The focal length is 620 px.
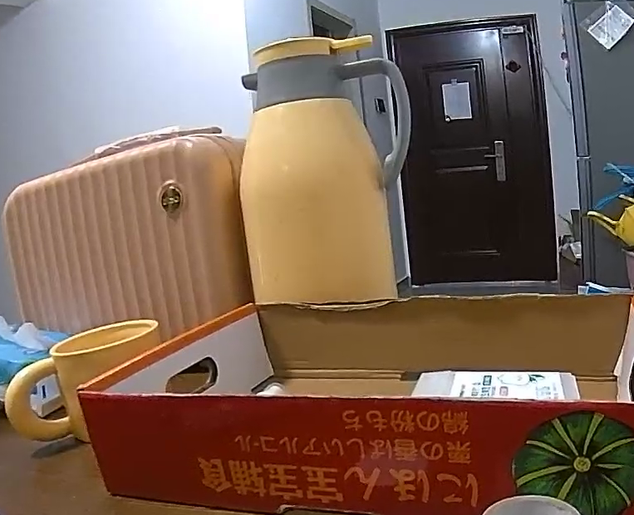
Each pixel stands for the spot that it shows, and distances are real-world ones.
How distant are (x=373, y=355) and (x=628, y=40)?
2.804m

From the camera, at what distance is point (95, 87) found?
10.678ft

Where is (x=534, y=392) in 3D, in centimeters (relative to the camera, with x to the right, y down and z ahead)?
(10.3, 6.2, 27.5)

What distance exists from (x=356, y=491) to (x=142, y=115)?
3151 millimetres

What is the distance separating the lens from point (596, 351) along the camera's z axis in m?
0.433

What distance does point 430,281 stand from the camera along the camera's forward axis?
192.52 inches

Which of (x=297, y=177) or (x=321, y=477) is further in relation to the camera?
(x=297, y=177)

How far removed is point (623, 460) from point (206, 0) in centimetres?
312.7

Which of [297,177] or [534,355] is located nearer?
[534,355]

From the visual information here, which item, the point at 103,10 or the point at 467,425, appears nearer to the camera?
the point at 467,425

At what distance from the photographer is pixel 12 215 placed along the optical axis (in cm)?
67.6

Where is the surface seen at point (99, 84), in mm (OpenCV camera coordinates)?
(-1212, -1018, 3238)

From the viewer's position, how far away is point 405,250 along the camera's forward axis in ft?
16.029

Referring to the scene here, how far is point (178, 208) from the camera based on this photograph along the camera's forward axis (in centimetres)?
59.4

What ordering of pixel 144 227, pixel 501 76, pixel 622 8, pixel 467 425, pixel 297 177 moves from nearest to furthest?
pixel 467 425 < pixel 297 177 < pixel 144 227 < pixel 622 8 < pixel 501 76

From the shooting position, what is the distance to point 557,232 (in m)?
4.416

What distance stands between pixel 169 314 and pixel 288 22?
10.004 feet

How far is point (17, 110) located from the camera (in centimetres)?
352.2

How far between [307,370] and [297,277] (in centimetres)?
8.6

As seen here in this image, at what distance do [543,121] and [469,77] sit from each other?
659mm

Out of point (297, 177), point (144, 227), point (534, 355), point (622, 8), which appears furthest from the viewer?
point (622, 8)

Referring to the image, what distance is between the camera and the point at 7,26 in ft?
11.484

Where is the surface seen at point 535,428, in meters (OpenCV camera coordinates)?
(0.091, 0.069, 0.240)
